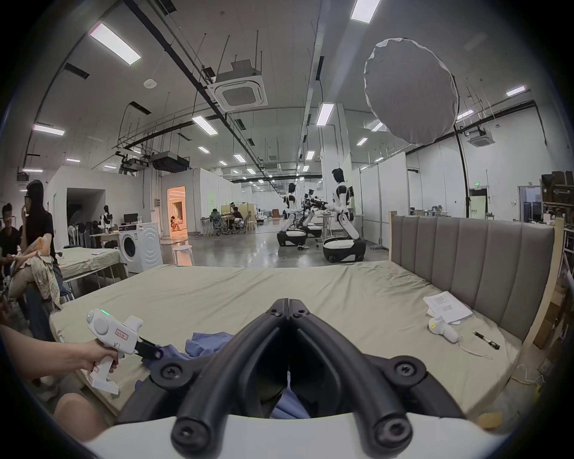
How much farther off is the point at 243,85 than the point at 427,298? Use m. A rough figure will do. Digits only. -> 1.8
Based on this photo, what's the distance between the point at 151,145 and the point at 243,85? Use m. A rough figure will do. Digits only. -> 6.6
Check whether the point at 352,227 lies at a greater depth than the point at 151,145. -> no
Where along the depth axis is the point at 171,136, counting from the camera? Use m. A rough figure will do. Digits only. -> 6.5
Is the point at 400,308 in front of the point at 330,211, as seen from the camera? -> yes
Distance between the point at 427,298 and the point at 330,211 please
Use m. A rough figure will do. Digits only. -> 2.2
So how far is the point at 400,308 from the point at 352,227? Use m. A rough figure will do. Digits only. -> 2.3
